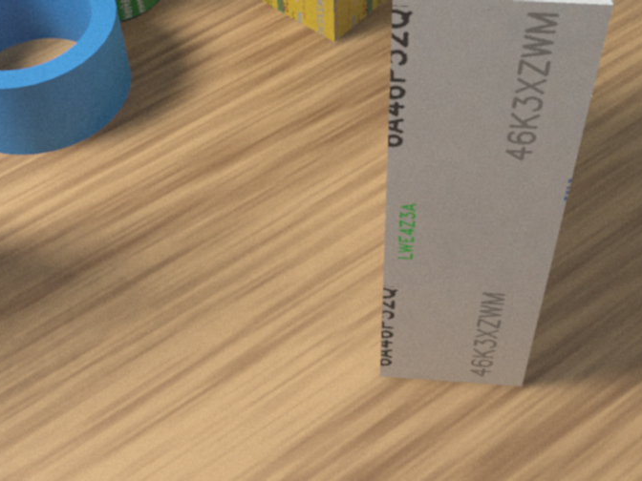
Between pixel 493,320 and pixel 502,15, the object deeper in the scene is pixel 493,320.
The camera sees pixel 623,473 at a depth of 45.4 centimeters.
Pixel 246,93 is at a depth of 59.3 centimeters.
